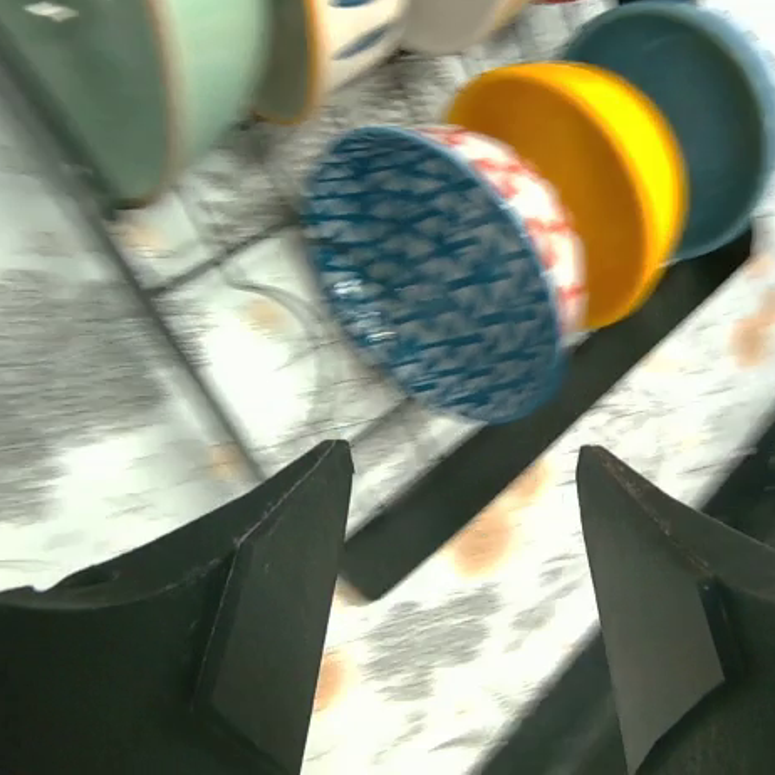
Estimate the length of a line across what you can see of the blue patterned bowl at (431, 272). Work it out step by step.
True size ≈ 11.5 cm
Opposite edges: (324, 157), (548, 397)
Size in the image = √((548 - 324)² + (397 - 157)²) = 328 px
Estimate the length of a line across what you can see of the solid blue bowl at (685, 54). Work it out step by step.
True size ≈ 10.0 cm
Opposite edges: (636, 1), (751, 214)
Size in the image = √((751 - 636)² + (214 - 1)²) = 242 px
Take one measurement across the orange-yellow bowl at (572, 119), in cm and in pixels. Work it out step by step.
True size ≈ 9.1 cm
Opposite edges: (520, 66), (659, 275)
Size in the image = √((659 - 520)² + (275 - 66)²) = 251 px
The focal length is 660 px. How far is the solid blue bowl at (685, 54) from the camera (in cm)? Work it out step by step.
Distance from the camera = focal length × true size / size in the image = 660 × 10.0 / 242 = 27.3 cm
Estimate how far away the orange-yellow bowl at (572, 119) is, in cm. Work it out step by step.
Distance from the camera = focal length × true size / size in the image = 660 × 9.1 / 251 = 23.9 cm
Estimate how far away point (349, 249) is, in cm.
27.1
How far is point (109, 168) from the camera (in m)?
0.179
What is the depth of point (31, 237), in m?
0.223
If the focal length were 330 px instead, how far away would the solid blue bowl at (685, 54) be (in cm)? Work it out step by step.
Distance from the camera = focal length × true size / size in the image = 330 × 10.0 / 242 = 13.6 cm
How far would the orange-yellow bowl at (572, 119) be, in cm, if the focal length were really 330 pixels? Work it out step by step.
Distance from the camera = focal length × true size / size in the image = 330 × 9.1 / 251 = 12.0 cm
